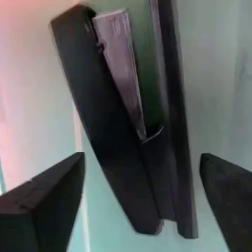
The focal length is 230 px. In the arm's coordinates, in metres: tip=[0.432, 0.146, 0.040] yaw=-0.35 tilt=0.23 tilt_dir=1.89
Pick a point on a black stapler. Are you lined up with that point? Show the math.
Black stapler: at (123, 119)
Spot straight below the gripper: (147, 167)
Error right in the picture ≈ -0.011 m
Error up in the picture ≈ 0.024 m
Picture right, in the arm's axes = (cos(yaw), sin(yaw)) = (cos(-0.35), sin(-0.35)) = (0.939, -0.343)
Picture up, in the arm's axes = (-sin(yaw), cos(yaw)) = (0.343, 0.939)
Move = error right × picture right + error up × picture up = -0.011 × (0.939, -0.343) + 0.024 × (0.343, 0.939) = (-0.002, 0.026) m
Goal = tip + move = (0.432, 0.146) + (-0.002, 0.026) = (0.430, 0.172) m
Distance to move = √((-0.002)² + 0.026²) = 0.026 m
Lined up (within 0.02 m)? 0.026 ≥ 0.02, so no
